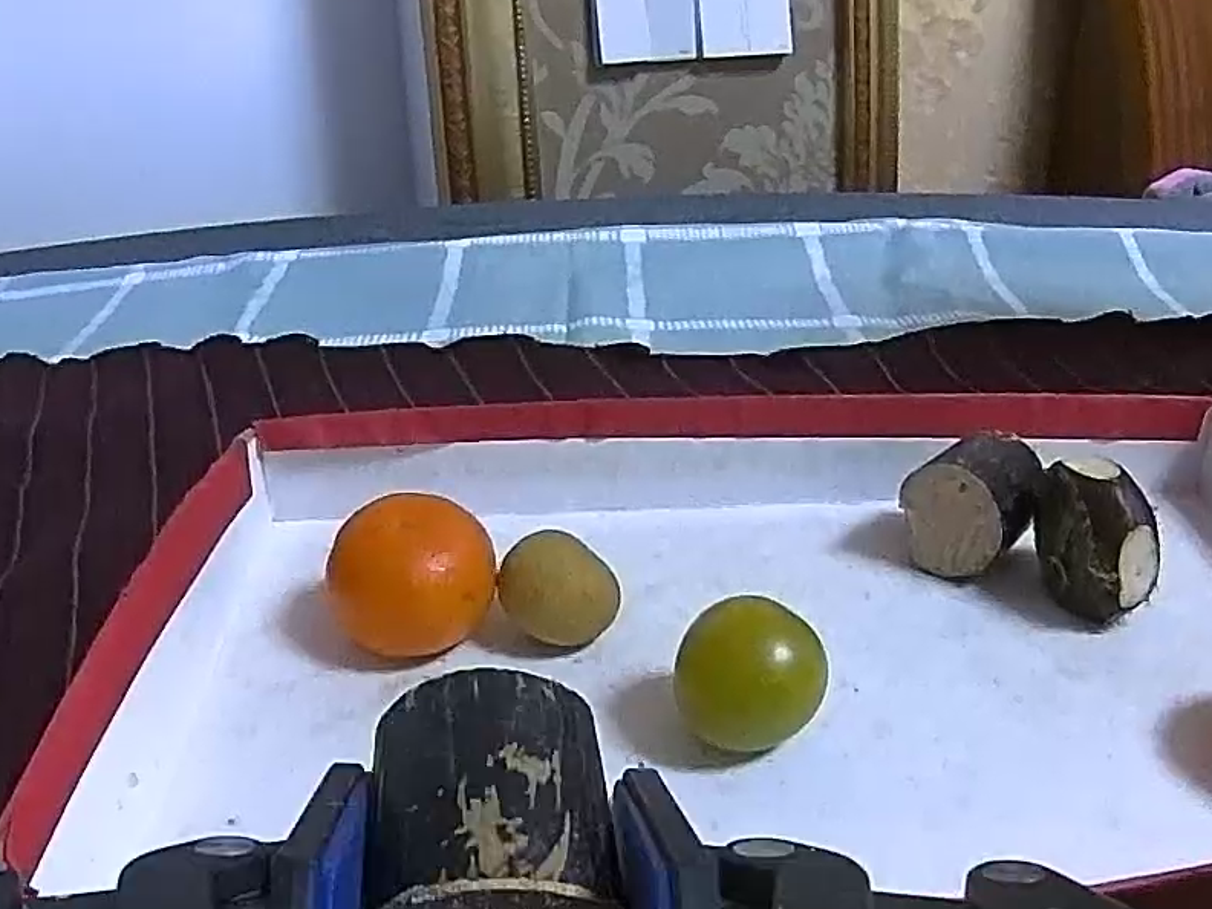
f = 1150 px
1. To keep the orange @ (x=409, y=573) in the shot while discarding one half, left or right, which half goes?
right
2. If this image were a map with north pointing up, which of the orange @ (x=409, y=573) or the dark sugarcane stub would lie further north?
the orange
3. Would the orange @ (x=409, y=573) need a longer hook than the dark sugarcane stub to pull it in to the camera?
yes
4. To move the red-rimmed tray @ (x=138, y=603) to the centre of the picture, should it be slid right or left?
right
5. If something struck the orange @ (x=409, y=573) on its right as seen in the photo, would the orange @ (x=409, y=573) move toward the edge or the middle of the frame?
the edge
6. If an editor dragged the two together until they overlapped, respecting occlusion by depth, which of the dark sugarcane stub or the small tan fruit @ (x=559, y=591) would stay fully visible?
the dark sugarcane stub
